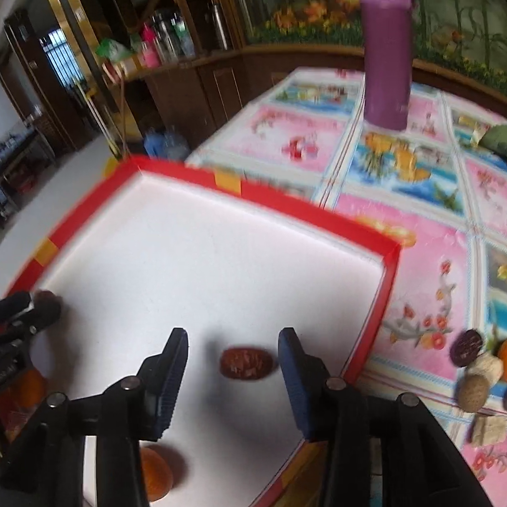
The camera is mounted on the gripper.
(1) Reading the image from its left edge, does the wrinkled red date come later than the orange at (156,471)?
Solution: Yes.
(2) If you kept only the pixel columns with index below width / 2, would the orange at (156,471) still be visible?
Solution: Yes.
